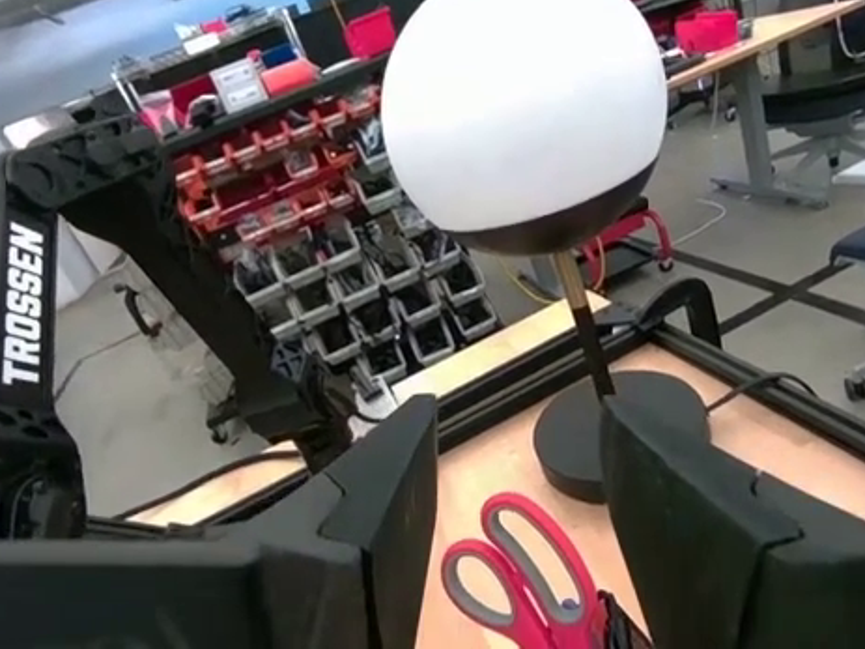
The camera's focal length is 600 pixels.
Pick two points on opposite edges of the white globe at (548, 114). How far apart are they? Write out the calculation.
Actual size ~ 18.7 cm
Edges: (382, 114), (666, 114)
Size in pixels = 666 - 382 = 284 px
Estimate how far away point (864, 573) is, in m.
0.045
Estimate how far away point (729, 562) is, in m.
0.063
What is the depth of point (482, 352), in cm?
77.5
